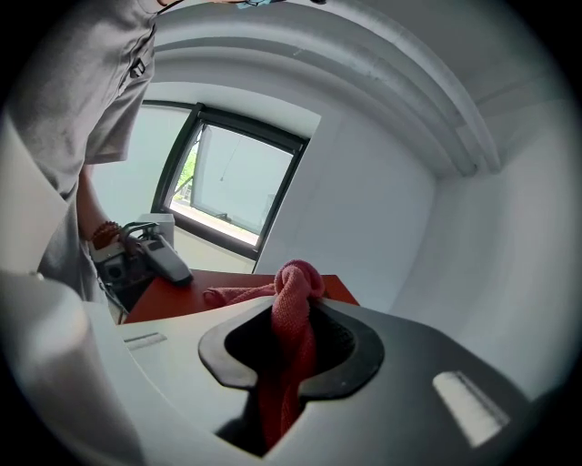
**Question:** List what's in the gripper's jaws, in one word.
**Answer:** Cloth

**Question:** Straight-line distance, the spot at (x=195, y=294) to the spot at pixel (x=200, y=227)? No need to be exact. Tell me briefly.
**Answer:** Somewhere around 96 cm.

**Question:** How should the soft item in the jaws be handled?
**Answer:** Keep a gentle grip and lift it slowly so it doesn't snag or slip.

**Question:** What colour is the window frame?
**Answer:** Black or dark grey

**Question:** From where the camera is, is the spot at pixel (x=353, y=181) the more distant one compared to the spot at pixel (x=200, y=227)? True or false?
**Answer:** false

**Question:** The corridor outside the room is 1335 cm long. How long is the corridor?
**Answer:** The corridor is 1335 cm long.

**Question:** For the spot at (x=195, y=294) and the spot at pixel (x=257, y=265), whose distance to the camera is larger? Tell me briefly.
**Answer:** The spot at pixel (x=257, y=265).

